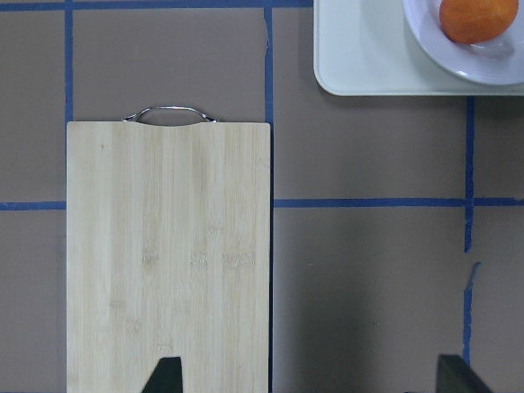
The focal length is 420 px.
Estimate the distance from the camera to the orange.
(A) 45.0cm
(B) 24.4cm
A
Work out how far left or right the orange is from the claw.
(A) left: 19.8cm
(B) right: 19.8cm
B
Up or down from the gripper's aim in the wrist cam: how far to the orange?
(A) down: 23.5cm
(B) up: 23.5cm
B
